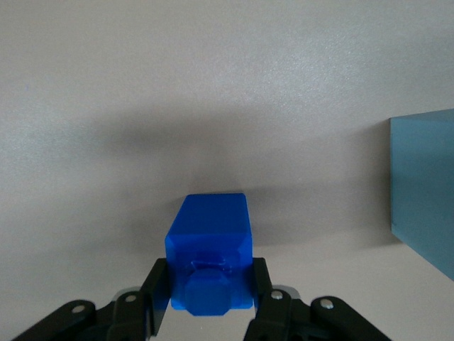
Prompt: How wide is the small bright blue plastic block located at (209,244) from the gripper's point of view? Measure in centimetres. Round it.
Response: 4 cm

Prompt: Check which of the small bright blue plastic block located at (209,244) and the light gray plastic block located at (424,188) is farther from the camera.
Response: the light gray plastic block

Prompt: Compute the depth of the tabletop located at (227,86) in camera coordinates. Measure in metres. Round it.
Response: 0.19 m

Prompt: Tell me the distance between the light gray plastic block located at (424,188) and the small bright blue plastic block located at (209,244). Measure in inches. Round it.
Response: 5 in

